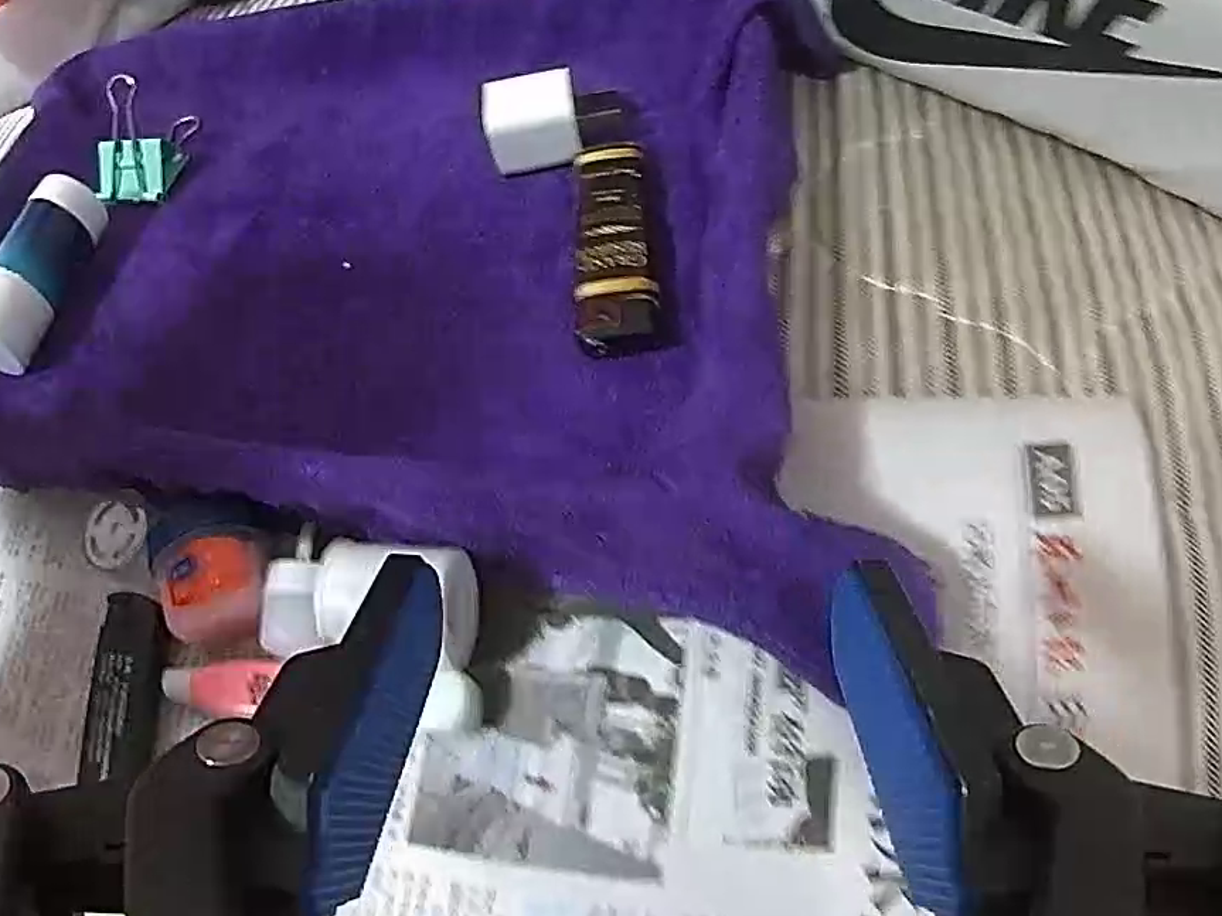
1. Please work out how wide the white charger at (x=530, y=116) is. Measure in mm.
about 31 mm
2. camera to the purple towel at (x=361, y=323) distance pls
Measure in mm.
about 261 mm
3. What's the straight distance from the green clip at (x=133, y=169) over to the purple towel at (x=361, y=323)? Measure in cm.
about 15.2 cm
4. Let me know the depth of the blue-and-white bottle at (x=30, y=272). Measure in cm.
about 26.7 cm
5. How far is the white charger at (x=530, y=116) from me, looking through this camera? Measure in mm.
about 270 mm
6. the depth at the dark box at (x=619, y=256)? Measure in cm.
about 24.8 cm
